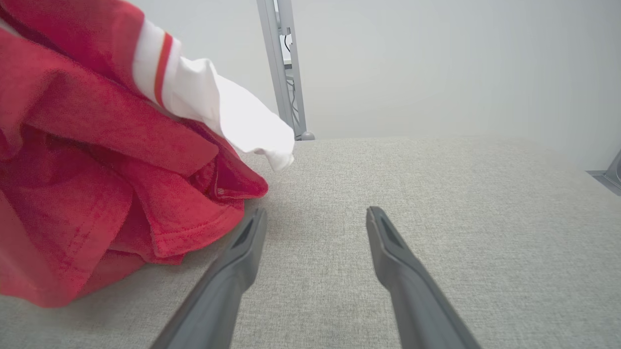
**Question:** What's the distance from my viewpoint to the point at (119, 131)?
**Answer:** 123 mm

**Question:** Does the point at (310, 319) or the point at (137, 101) sit farther from the camera?
**Answer:** The point at (310, 319)

**Question:** Tell me which of the point at (112, 282) and the point at (138, 88) is more distant from the lens.
**Answer:** The point at (112, 282)

